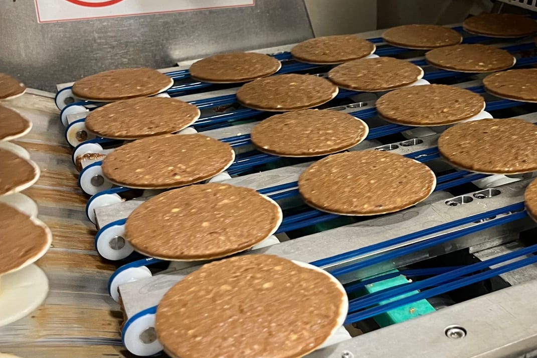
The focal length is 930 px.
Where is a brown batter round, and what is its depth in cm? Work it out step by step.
Pixel: (249, 313)
Endpoints: (155, 327), (348, 302)
Size in pixels = sqrt((348 - 155)^2 + (327 - 302)^2) = 195 px
Actual size ≈ 9.0 cm
Distance = focal length * actual size / size in pixels = 930 * 9.0 / 195 = 42.9 cm
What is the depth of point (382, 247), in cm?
50.0
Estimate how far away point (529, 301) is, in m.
0.453
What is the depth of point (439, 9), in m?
1.068
